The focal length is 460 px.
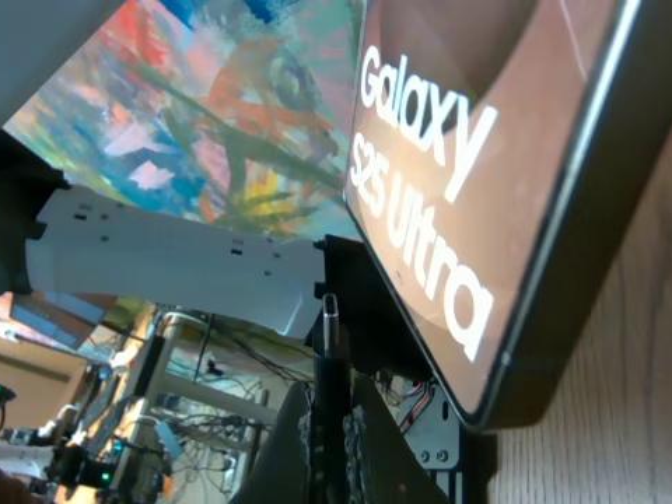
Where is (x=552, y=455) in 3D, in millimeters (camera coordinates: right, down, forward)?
(152, 143, 324)

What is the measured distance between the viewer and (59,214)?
281 mm

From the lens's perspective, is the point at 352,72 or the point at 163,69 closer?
the point at 352,72

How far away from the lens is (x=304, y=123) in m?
0.988

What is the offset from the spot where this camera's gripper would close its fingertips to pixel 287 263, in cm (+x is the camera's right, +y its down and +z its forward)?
(-3.1, -2.6, 23.6)

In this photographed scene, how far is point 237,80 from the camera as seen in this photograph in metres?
0.919

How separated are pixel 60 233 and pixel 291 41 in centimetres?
67.2

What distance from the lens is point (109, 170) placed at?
1248 mm

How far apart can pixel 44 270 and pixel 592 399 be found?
375 mm

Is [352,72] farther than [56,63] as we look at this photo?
Yes

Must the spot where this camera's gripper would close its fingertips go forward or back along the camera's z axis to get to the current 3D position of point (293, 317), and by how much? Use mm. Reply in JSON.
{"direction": "forward", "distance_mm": 232}

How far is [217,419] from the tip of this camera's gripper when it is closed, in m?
2.082

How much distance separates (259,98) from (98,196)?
0.708 meters

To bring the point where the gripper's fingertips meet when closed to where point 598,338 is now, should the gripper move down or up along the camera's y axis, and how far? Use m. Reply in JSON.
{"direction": "down", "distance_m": 0.027}

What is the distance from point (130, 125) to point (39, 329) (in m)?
1.824

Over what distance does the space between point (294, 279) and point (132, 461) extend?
1.232 meters

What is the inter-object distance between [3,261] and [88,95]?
922mm

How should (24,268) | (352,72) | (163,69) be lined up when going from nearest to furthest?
(24,268), (352,72), (163,69)

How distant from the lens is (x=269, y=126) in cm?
101.4

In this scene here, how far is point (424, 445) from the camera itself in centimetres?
38.1

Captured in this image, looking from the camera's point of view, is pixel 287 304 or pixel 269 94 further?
pixel 269 94

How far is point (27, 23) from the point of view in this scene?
7.48 inches

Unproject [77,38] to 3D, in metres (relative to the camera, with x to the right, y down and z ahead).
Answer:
(-0.118, -0.098, 0.201)

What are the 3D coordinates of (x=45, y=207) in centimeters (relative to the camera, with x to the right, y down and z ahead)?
(-18.5, -2.8, 28.0)

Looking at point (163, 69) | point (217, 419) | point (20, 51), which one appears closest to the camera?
point (20, 51)

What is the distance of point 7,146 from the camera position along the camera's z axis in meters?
0.287

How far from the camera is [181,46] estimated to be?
2.859 ft
